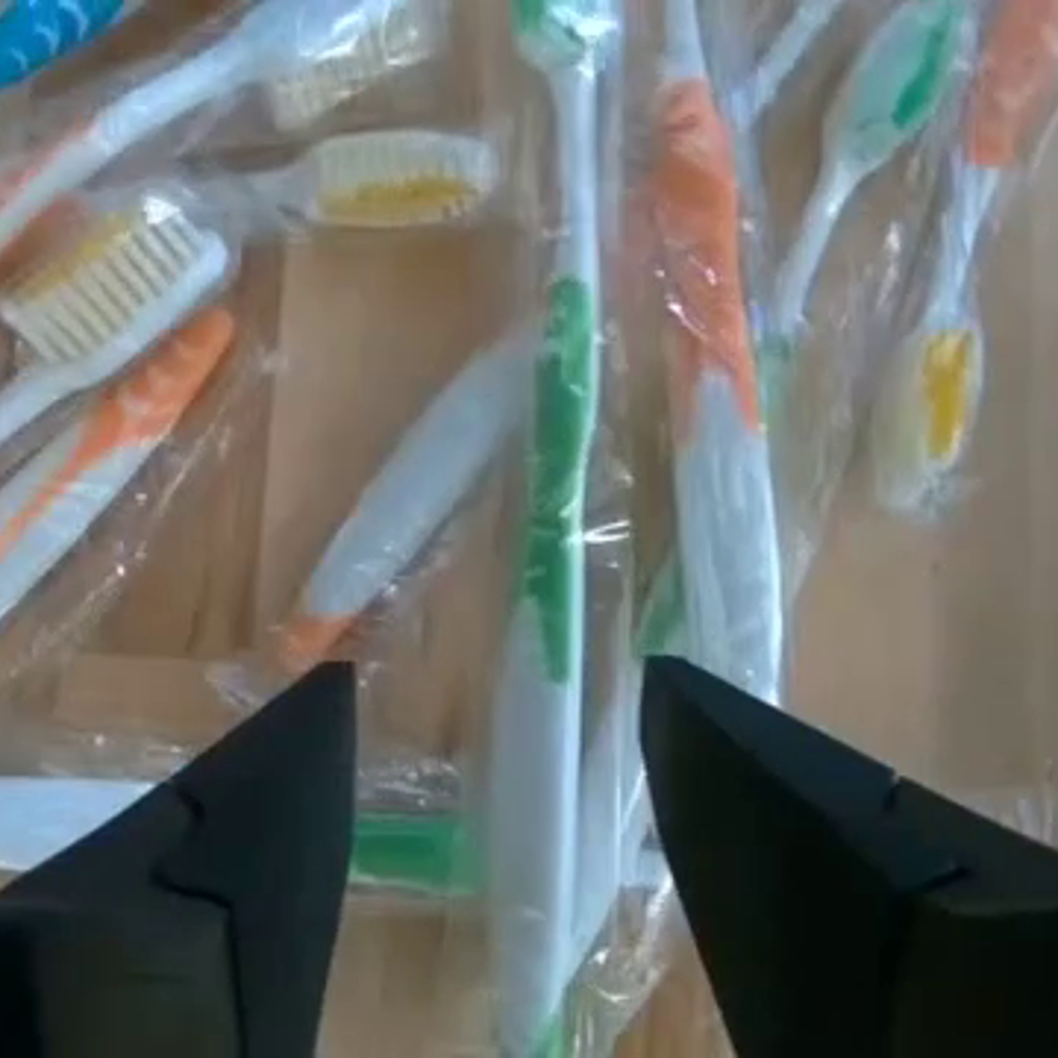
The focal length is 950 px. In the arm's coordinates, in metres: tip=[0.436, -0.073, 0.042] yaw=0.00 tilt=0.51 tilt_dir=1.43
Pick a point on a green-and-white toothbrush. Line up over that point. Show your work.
Green-and-white toothbrush: pixel (539, 650)
Where the gripper would land: (475, 685)
Offset right in the image ≈ 0.009 m
Offset up in the image ≈ 0.005 m
Image right, in the arm's axes = (cos(yaw), sin(yaw)) = (cos(0.00), sin(0.00)) = (1.000, 0.000)
Image up, in the arm's axes = (-sin(yaw), cos(yaw)) = (0.000, 1.000)
Move = offset right × image right + offset up × image up = 0.009 × (1.000, 0.000) + 0.005 × (0.000, 1.000) = (0.009, 0.005) m
New position = tip + move = (0.436, -0.073) + (0.009, 0.005) = (0.445, -0.068) m
Distance to move = √(0.009² + 0.005²) = 0.010 m
Lined up to begin with (within 0.02 m)? 0.010 < 0.02, so yes
